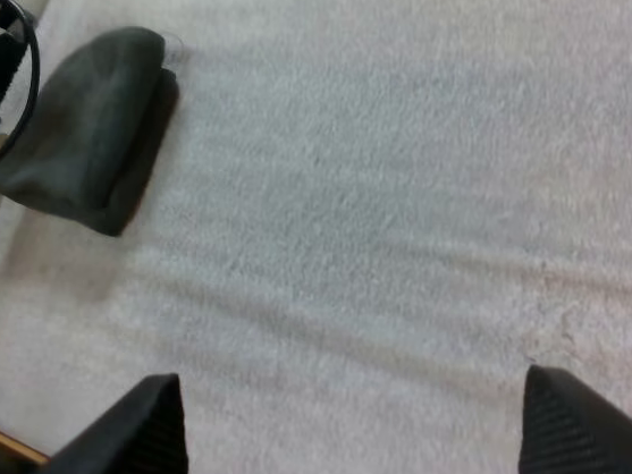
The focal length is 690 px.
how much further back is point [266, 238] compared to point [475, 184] Approximately 6.9 cm.
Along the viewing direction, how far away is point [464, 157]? 42.2 cm, roughly.
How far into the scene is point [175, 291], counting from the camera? 50.7 cm or so.
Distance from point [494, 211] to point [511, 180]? Approximately 2.1 cm.
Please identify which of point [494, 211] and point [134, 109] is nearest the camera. That's point [494, 211].
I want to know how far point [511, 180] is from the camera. Around 40.1 cm.
